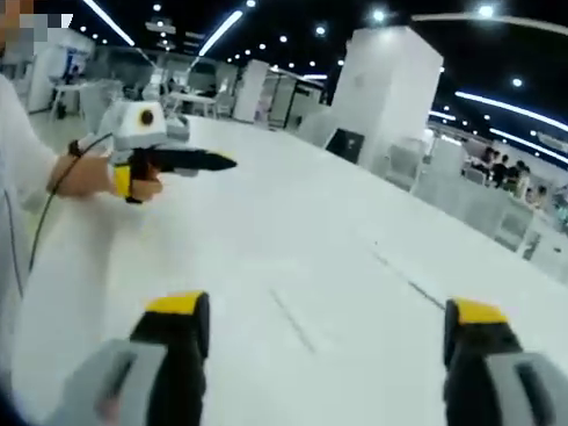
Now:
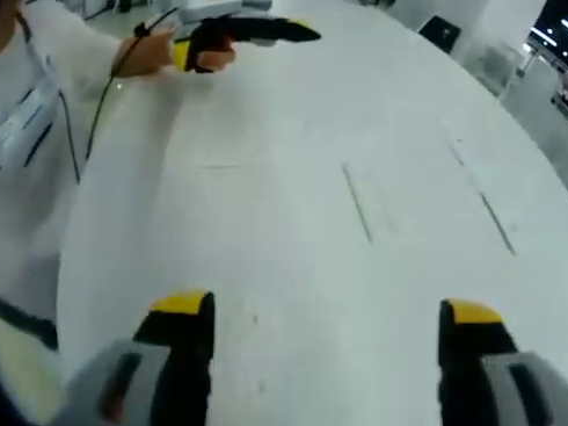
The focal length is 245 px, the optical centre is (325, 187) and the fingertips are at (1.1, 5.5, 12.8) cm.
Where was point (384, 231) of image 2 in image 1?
[322, 342]
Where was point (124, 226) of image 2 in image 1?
[74, 347]
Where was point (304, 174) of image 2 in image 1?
[237, 301]
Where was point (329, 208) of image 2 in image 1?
[266, 330]
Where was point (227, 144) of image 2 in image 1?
[162, 275]
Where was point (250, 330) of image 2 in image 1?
out of view
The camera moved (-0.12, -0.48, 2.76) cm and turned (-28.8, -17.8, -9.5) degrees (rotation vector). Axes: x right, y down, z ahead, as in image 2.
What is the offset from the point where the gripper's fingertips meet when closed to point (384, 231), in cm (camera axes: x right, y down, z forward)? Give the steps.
Match in image 1: (322, 342)
Lens distortion: too large to triangulate
Depth by eye ≈ 27.3 cm
Right of the camera ≈ 6.8 cm
Down from the camera ≈ 5.1 cm
Offset = (right, down, depth) - fingertips = (6.8, 5.1, 27.3) - (1.1, 5.5, 12.8) = (5.7, -0.4, 14.5) cm
Between the fingers? no
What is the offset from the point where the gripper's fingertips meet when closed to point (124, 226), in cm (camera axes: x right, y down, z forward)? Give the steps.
Match in image 1: (74, 347)
Lens distortion: too large to triangulate
Depth by eye ≈ 17.2 cm
Right of the camera ≈ -19.2 cm
Down from the camera ≈ 3.8 cm
Offset = (right, down, depth) - fingertips = (-19.2, 3.8, 17.2) - (1.1, 5.5, 12.8) = (-20.3, -1.7, 4.4) cm
Between the fingers? no
